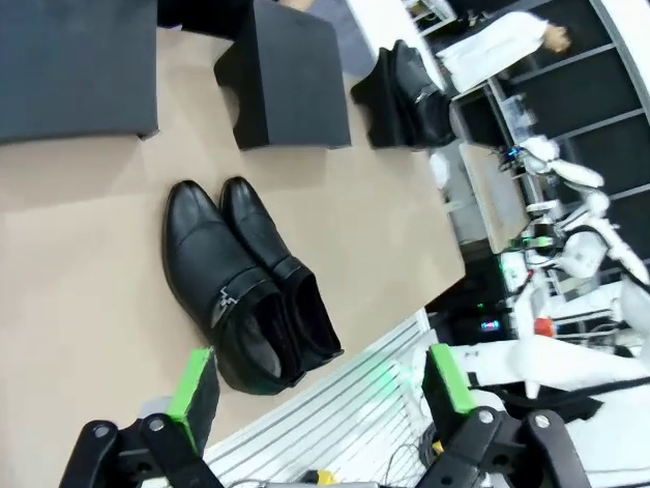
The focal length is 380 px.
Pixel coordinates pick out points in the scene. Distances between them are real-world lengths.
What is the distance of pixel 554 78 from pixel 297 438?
188.00 inches

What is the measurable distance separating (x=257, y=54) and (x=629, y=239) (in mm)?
4715

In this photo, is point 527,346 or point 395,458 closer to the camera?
point 527,346

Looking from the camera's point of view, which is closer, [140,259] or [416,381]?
[140,259]

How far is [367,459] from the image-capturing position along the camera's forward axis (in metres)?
0.772

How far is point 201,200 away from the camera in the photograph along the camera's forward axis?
16.79 inches

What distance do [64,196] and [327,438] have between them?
64.5 cm

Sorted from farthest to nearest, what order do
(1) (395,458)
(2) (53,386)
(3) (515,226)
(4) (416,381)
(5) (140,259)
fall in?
(3) (515,226)
(4) (416,381)
(1) (395,458)
(5) (140,259)
(2) (53,386)

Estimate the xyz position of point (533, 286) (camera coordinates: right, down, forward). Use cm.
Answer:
(148.1, 29.5, 237.4)

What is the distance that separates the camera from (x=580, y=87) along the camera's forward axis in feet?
11.377

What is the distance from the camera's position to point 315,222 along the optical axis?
63.0 centimetres

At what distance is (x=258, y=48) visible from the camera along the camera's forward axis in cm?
48.6

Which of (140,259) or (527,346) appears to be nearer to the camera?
(140,259)

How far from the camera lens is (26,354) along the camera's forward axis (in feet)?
0.877

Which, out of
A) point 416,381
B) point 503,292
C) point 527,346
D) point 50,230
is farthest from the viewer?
point 503,292

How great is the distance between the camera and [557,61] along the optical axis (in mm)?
3569

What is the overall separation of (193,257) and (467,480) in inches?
14.42

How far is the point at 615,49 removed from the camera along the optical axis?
3.000 metres

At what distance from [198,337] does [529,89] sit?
15.889ft

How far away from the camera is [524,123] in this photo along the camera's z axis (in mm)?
3897

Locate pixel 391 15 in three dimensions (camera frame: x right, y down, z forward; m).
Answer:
(0.269, -0.923, 1.304)

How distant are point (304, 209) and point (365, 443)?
55.8 cm

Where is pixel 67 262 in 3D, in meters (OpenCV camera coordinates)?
(-0.266, 0.018, 0.325)
